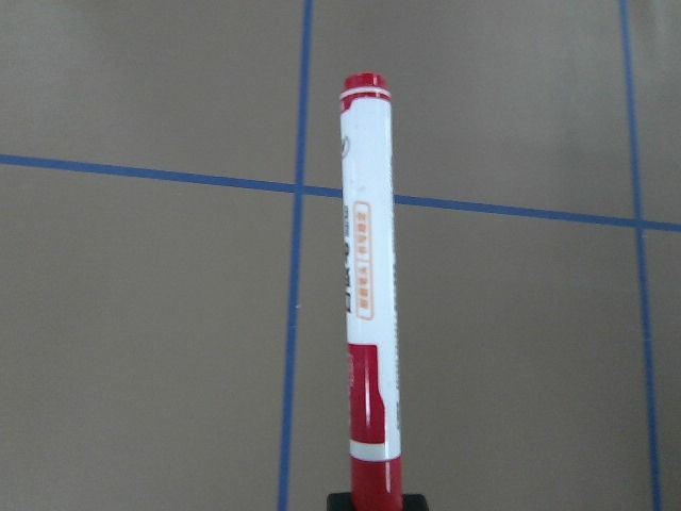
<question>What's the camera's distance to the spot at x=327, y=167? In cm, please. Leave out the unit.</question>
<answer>54.3</answer>
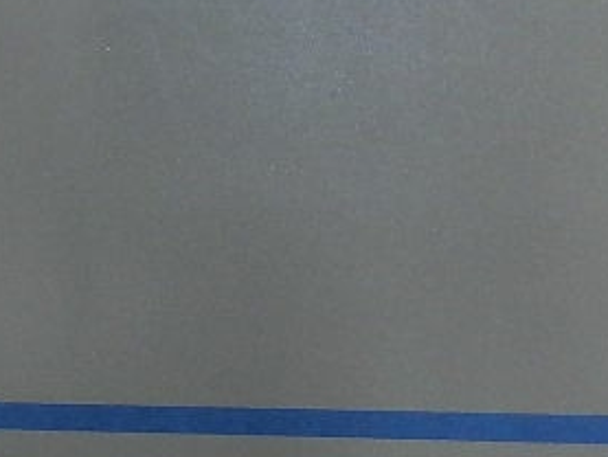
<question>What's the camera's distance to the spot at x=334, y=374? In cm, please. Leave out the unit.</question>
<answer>36.8</answer>
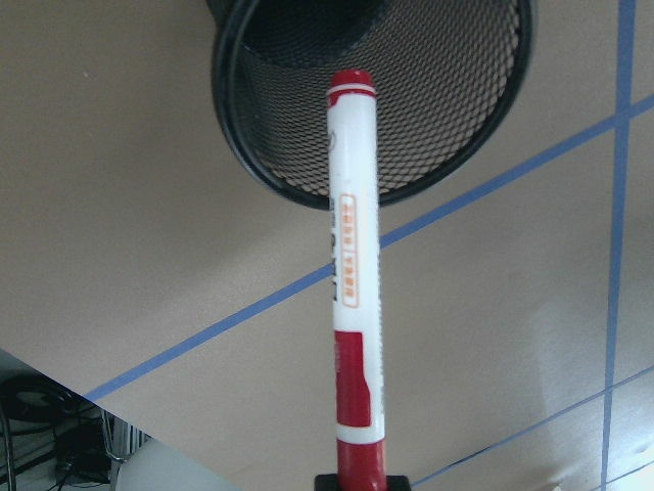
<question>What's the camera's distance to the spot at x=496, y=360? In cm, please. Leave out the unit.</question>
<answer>46.4</answer>
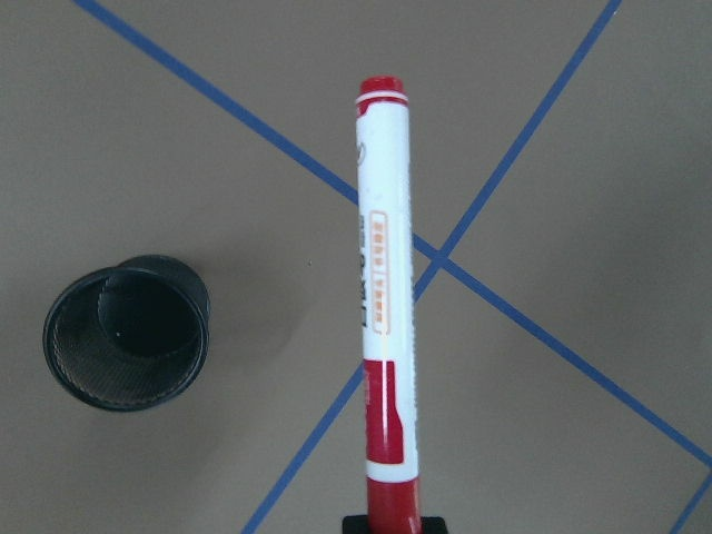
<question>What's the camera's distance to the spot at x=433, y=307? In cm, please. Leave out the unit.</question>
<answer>46.2</answer>
